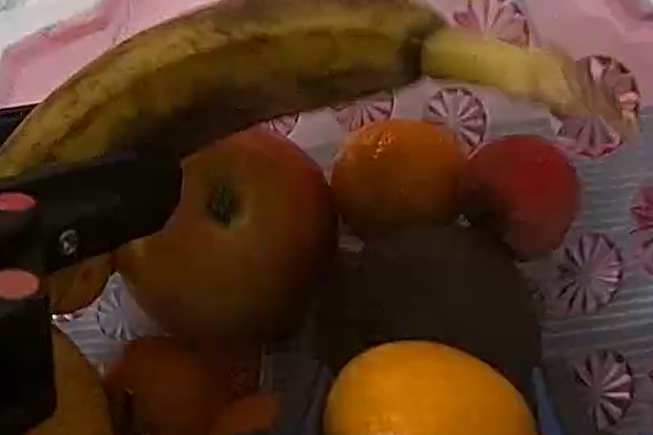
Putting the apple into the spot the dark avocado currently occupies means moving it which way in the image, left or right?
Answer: right
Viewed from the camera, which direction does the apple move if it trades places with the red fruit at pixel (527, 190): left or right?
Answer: right
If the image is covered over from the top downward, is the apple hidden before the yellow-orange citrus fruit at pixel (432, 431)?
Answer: yes
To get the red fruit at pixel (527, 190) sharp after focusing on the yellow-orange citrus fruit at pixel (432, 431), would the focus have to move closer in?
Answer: no
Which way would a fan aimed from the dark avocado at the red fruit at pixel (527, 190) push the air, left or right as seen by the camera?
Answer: right
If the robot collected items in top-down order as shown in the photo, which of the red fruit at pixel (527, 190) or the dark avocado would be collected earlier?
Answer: the red fruit
